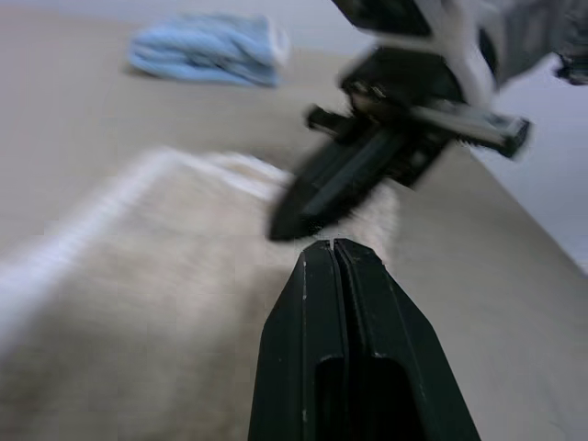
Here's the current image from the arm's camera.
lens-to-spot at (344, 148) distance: 16.6cm
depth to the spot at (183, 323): 10.6cm
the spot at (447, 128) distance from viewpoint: 14.4cm
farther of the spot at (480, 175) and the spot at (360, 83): the spot at (480, 175)
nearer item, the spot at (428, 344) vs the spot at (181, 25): the spot at (428, 344)
